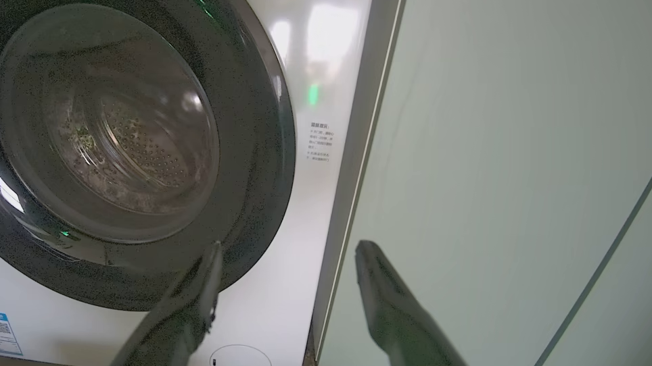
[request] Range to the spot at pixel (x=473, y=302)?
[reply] About 574 millimeters
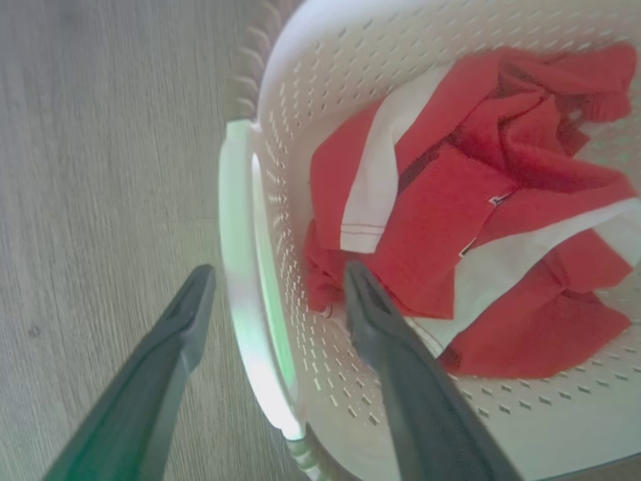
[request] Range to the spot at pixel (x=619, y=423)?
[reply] About 169 millimeters
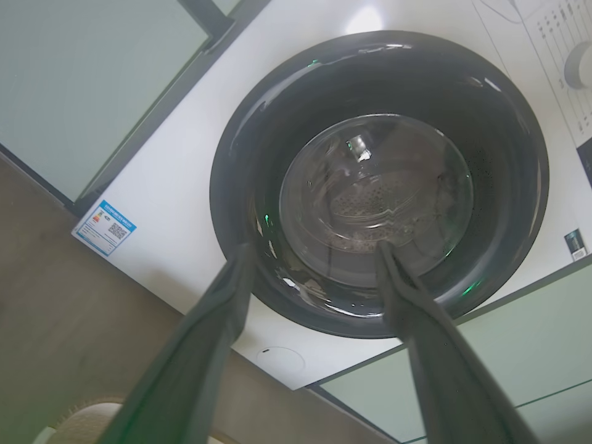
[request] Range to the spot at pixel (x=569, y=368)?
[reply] About 651 millimeters
